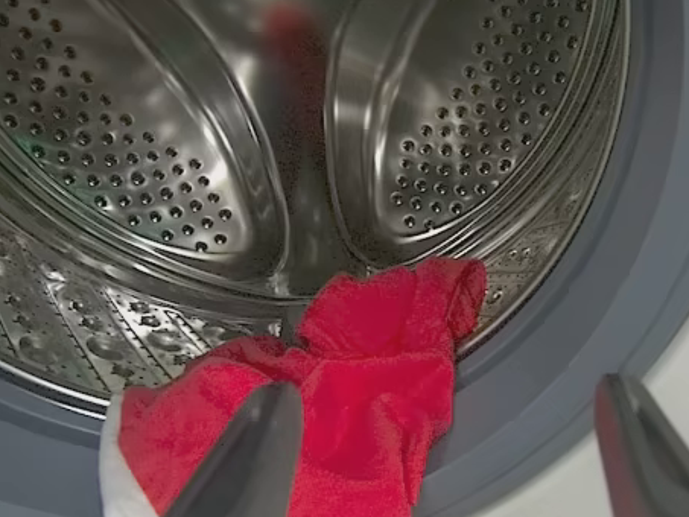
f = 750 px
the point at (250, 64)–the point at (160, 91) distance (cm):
7
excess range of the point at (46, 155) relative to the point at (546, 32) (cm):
9
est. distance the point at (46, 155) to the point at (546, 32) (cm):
37
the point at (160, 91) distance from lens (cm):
55
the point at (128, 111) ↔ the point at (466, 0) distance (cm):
25
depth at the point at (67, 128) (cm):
57
